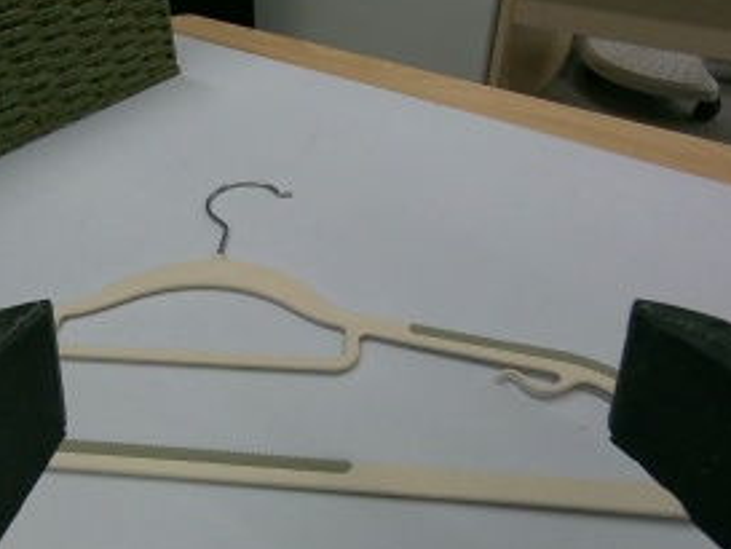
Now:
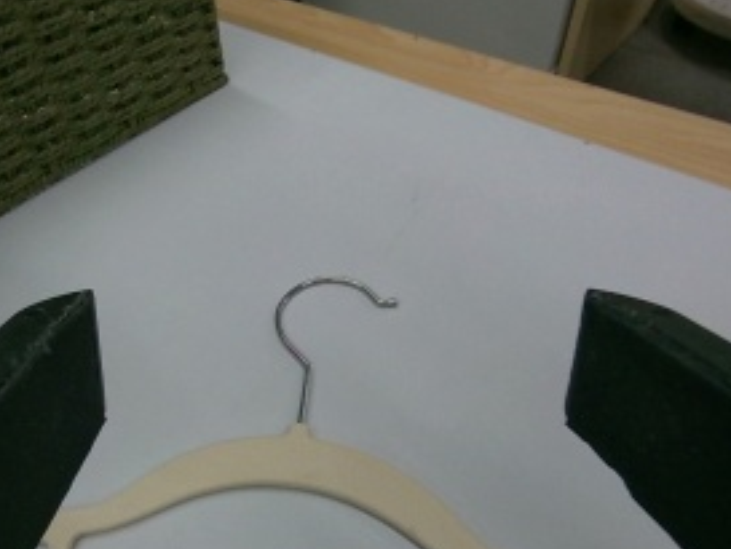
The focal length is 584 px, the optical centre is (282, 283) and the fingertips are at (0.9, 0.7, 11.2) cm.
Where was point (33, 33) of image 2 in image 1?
[34, 17]
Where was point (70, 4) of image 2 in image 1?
out of view
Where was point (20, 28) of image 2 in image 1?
[25, 12]
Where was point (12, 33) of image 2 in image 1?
[20, 15]
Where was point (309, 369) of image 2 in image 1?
[227, 229]
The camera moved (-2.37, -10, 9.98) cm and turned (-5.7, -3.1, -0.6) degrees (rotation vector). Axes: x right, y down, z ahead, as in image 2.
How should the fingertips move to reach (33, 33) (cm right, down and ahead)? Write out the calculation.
Match in image 1: (34, 17)
Lens distortion: small
Corrected for the turn = (34, 17) rotated by (5.7, 3.1, 0.6) degrees = (62, -52)
Parallax in y = -52 − 33 = -85 px
Pixels from centre = -52 − 283 = -335 px
Depth = (focal length × move down − pixels from centre × move ahead) / parallax = (584 × (-10) − (-335) × 9.98) / (-85) = (-5840 − (-3343.3)) / (-85) = -2496.7 / (-85) = 29.4 cm
Right of the camera ≈ -12.7 cm
Down from the camera ≈ -12.7 cm
Offset = (right, down, depth) − fingertips = (-12.7, -12.7, 29.4) − (0.9, 0.7, 11.2) = (-13.6, -13.4, 18.2) cm
Between the fingers? no
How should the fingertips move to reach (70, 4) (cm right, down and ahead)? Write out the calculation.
Match in image 1: out of view, so can't triangulate
Depth ≈ 29.6 cm
Right of the camera ≈ -10.8 cm
Down from the camera ≈ -14.3 cm
Offset = (right, down, depth) − fingertips = (-10.8, -14.3, 29.6) − (0.9, 0.7, 11.2) = (-11.7, -15.0, 18.4) cm
Between the fingers? no
